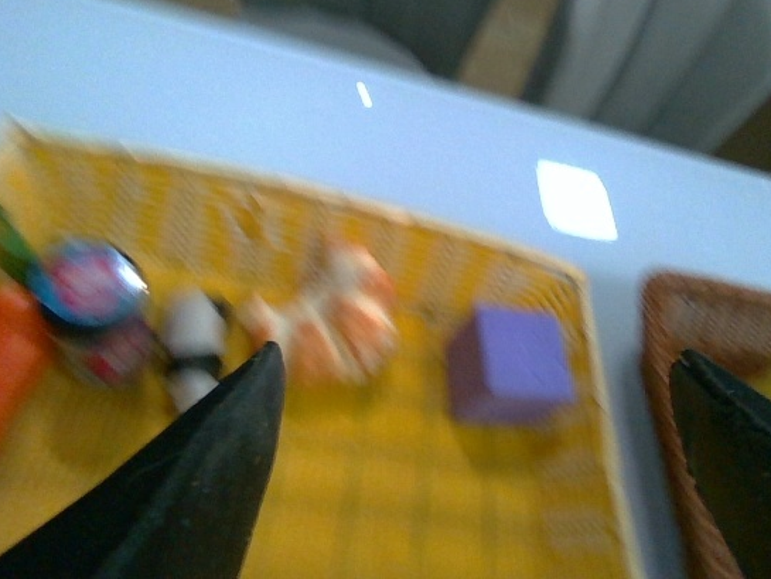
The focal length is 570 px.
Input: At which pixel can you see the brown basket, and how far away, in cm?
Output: (683, 326), 45.8 centimetres
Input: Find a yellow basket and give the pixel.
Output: (395, 523)
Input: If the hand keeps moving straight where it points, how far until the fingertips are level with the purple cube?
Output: 17.9 centimetres
